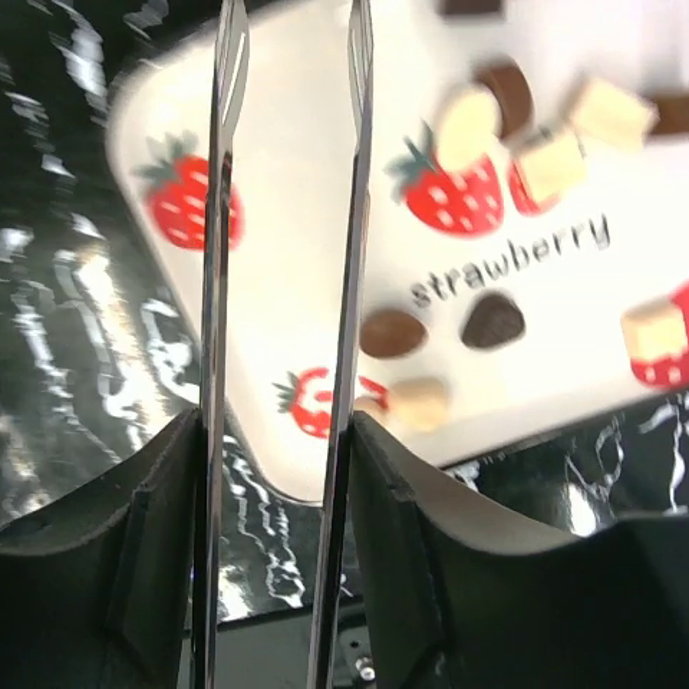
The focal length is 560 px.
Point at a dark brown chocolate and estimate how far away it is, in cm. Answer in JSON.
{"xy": [505, 79], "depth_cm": 26.1}
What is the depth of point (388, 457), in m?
0.107
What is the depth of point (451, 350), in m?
0.320
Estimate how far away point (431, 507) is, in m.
0.082
